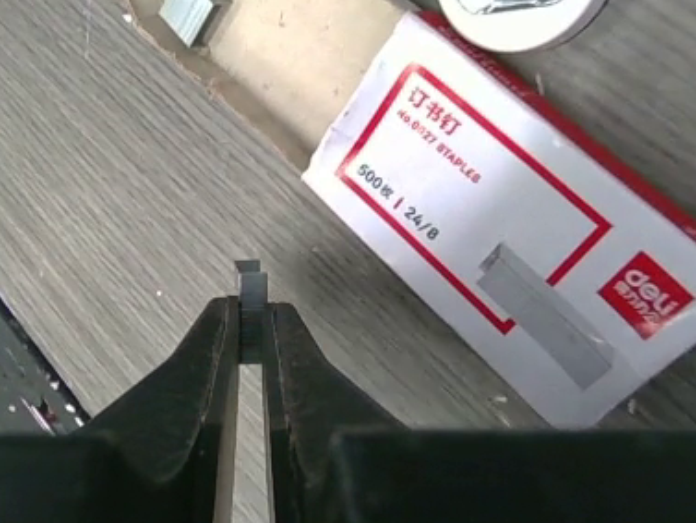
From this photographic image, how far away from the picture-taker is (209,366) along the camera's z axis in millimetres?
105

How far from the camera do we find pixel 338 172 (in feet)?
0.452

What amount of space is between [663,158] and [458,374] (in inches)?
2.17

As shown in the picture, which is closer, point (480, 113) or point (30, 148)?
point (480, 113)

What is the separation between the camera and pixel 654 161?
4.73 inches

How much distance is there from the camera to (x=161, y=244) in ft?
0.609

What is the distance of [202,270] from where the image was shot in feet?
0.589

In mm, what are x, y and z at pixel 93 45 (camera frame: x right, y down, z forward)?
(-67, -57, 183)

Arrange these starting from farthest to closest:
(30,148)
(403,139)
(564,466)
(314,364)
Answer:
1. (30,148)
2. (403,139)
3. (314,364)
4. (564,466)

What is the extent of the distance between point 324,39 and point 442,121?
0.034 metres

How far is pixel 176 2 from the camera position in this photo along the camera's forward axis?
154 millimetres

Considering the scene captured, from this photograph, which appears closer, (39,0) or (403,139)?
(403,139)

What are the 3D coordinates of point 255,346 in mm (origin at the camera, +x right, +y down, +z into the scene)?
(-19, 17, 149)

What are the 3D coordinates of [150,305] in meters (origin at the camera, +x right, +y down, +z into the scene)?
(-0.054, 0.012, 0.193)

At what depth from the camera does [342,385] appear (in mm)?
99

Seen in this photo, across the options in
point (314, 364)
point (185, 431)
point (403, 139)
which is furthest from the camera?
point (403, 139)

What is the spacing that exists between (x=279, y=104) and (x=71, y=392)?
127 millimetres

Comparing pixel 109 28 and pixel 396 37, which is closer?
pixel 396 37

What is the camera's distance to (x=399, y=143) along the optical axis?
5.15 inches

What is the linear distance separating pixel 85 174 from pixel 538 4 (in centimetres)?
13.2

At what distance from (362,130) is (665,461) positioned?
103 millimetres

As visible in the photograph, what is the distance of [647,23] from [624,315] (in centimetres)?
4.5

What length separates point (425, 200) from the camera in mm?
131
